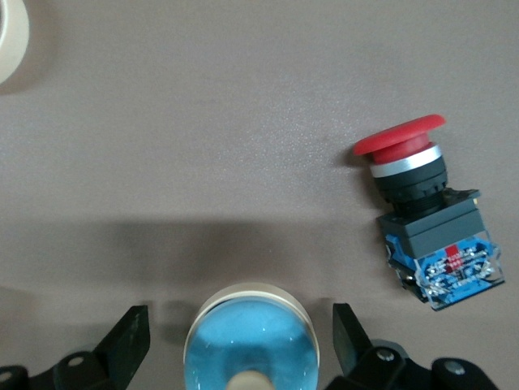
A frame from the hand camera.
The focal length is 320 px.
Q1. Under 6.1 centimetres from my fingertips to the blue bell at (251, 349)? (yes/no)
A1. yes

